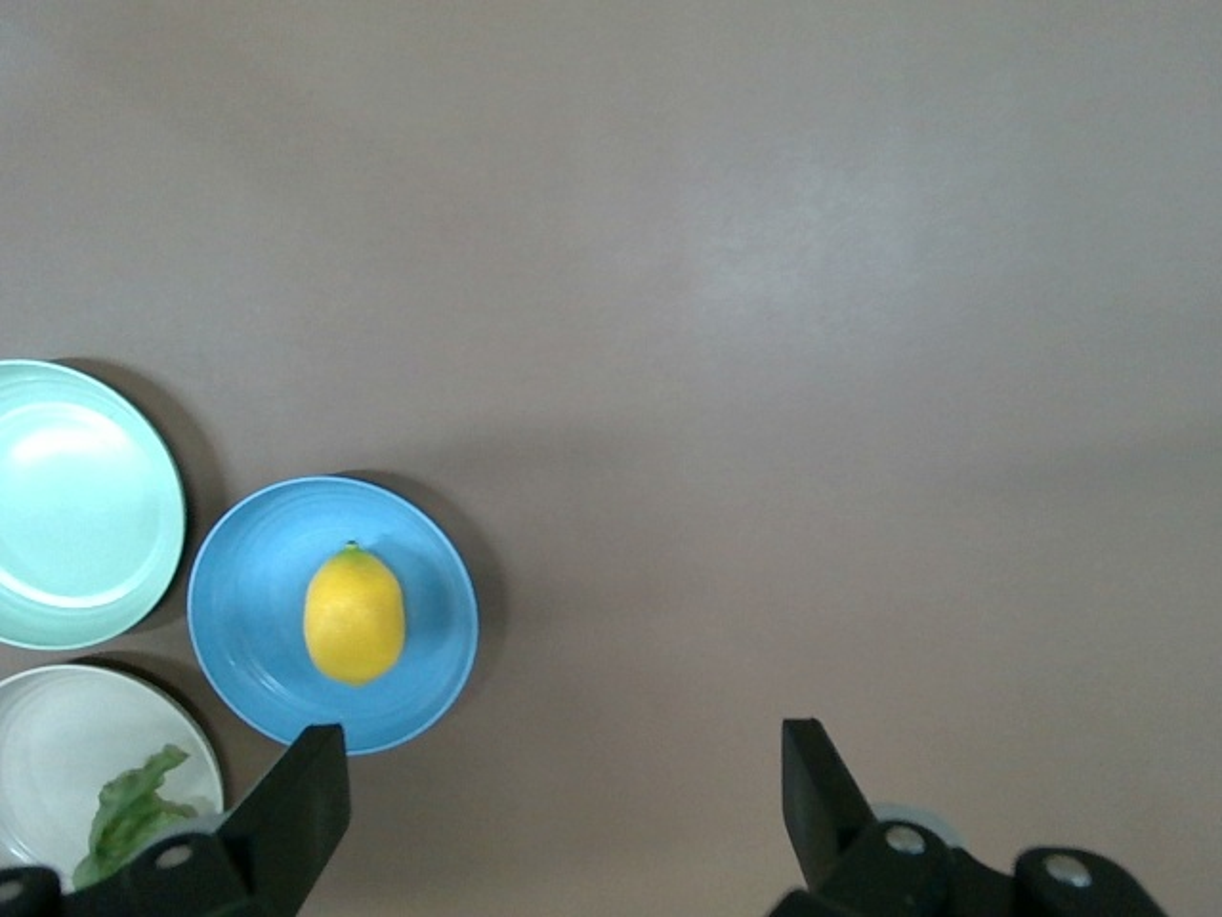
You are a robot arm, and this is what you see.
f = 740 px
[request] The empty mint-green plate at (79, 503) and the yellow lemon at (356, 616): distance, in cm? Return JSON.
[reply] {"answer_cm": 22.7}
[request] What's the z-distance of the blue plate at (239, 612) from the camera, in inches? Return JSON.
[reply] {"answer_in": 19.8}
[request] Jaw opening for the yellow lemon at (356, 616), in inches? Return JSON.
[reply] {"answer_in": 2.9}
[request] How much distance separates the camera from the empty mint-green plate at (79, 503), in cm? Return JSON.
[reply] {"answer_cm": 50.6}
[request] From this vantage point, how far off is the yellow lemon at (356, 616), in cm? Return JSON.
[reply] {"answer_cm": 45.4}
